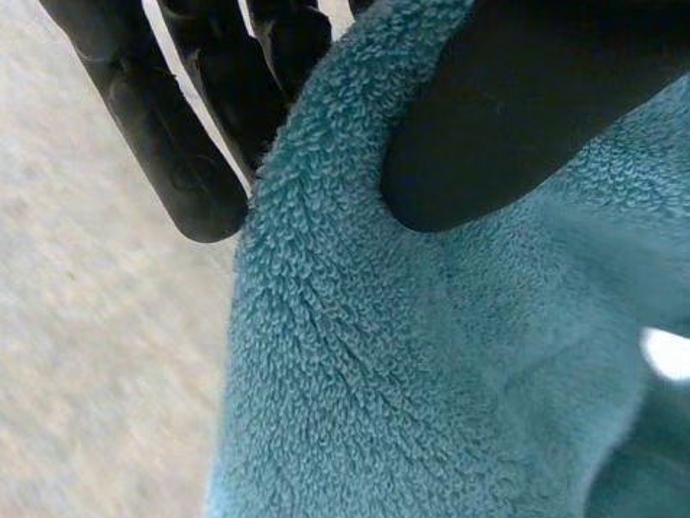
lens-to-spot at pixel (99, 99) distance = 60.8 centimeters.
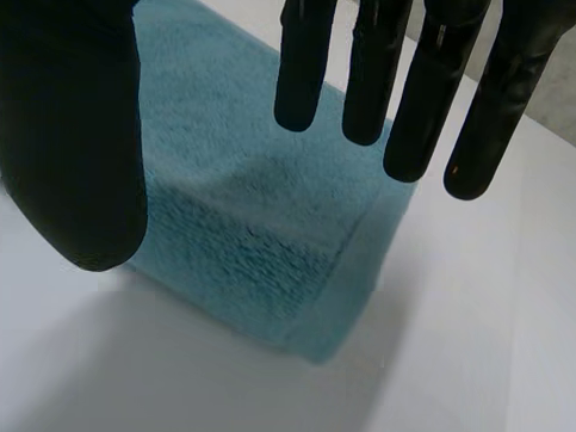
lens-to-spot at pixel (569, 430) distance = 20.1 centimeters.
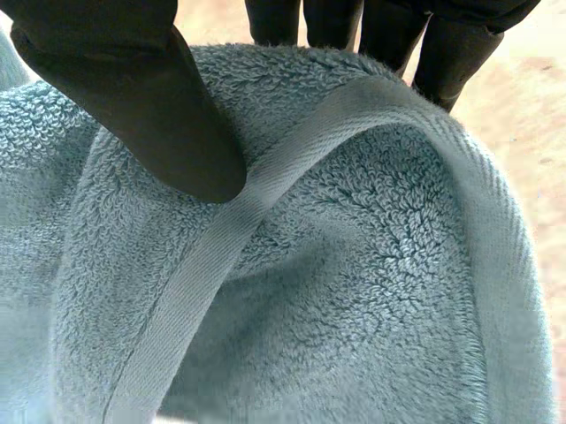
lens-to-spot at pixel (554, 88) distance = 54.5 centimeters.
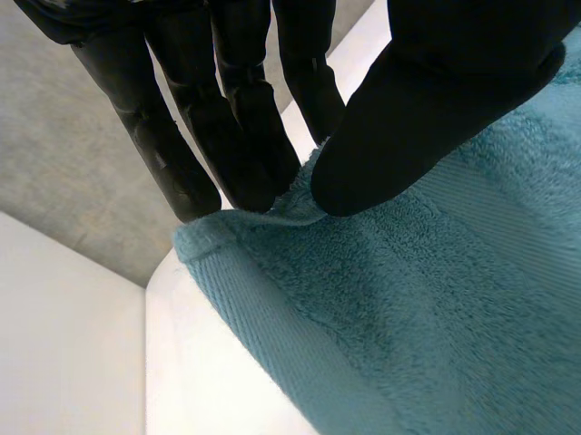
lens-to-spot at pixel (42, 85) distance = 53.7 centimeters.
